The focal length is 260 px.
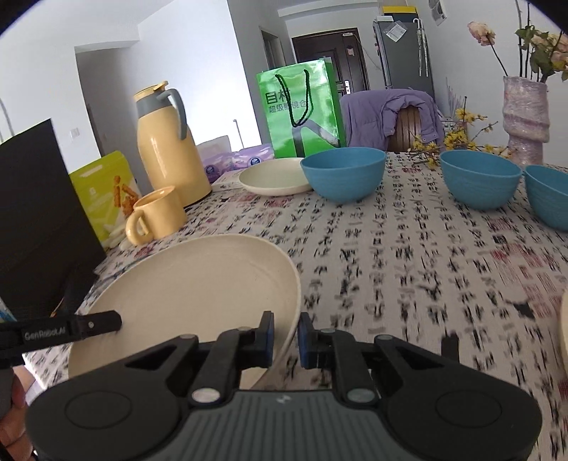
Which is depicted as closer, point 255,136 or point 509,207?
point 509,207

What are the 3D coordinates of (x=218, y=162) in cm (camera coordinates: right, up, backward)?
(-18.6, 26.0, -68.9)

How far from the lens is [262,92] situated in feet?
1.778

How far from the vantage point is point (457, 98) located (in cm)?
152.6

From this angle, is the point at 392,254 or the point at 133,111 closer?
the point at 392,254

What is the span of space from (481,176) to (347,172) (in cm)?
19.7

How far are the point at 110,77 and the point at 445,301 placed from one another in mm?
4409

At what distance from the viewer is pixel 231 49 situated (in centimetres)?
211.3

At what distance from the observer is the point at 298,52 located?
3659mm

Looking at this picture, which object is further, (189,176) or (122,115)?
(122,115)

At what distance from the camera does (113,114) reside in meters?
2.878

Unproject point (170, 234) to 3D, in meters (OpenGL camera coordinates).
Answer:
(-0.220, 0.042, -0.473)

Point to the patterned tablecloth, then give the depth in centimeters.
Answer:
(408, 255), 28.0 centimeters

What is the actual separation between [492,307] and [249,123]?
2.903 m

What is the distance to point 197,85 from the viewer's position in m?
2.433

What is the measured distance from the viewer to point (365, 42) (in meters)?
3.201

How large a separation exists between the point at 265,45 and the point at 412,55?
1917 mm

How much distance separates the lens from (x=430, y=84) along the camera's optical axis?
211.8cm
